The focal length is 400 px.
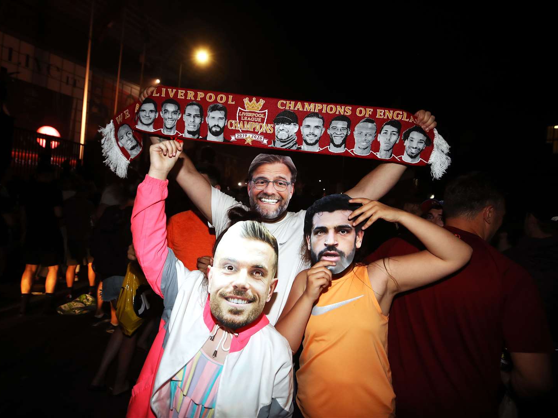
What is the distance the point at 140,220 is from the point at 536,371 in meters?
1.98

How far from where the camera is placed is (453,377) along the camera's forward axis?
1.95 meters

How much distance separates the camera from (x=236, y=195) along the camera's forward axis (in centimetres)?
605

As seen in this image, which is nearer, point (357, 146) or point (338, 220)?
point (338, 220)

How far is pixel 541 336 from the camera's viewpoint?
192cm

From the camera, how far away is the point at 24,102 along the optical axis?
15.4m

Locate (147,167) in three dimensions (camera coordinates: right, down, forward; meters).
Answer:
(-3.73, -1.17, 11.19)

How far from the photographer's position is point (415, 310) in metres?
2.11

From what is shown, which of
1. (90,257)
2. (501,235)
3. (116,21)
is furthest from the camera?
(116,21)

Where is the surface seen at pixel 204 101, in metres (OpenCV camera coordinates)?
(-0.44, -0.64, 2.35)

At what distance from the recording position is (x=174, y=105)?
235cm

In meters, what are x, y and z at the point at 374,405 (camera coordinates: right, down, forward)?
(0.41, 0.84, 1.71)

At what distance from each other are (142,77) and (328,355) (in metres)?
21.0

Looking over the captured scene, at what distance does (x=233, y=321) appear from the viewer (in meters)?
1.52

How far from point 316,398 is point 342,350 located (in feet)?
0.81

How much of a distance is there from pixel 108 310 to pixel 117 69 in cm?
1750

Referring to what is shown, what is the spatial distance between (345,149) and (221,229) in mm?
923

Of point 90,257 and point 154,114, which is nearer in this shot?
point 154,114

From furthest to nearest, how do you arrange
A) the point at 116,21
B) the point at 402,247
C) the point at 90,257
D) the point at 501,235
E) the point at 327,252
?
the point at 116,21 → the point at 90,257 → the point at 501,235 → the point at 402,247 → the point at 327,252

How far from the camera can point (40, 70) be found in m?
16.0

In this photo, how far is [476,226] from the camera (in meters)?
2.29

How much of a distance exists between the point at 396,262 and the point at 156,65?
23.2m
